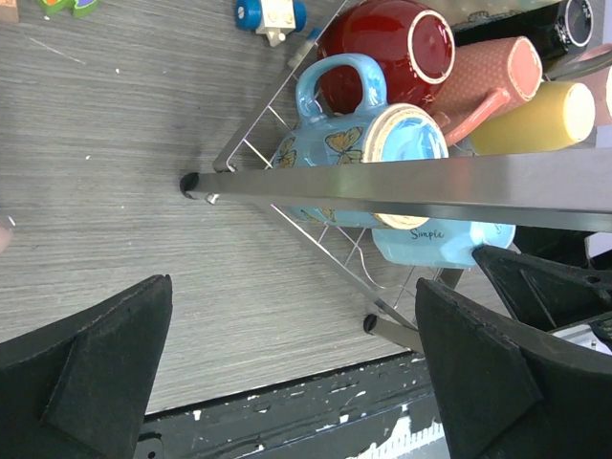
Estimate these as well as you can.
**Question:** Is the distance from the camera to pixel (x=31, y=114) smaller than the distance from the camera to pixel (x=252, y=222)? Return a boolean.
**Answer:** true

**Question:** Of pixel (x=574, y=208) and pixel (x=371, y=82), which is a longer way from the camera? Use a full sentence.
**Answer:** For pixel (x=574, y=208) versus pixel (x=371, y=82), the deeper object is pixel (x=371, y=82).

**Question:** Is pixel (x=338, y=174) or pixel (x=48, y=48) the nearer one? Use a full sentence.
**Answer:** Of pixel (x=338, y=174) and pixel (x=48, y=48), the camera is closer to pixel (x=338, y=174).

